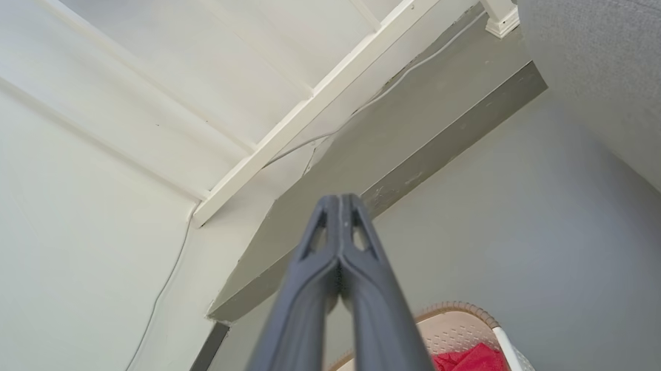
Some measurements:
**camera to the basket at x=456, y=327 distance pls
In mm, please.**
429

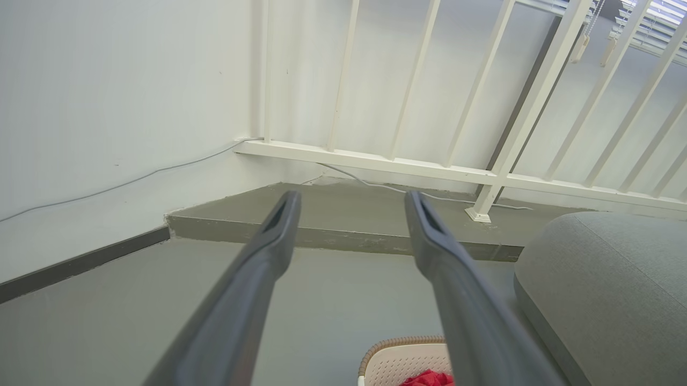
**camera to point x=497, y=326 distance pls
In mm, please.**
60

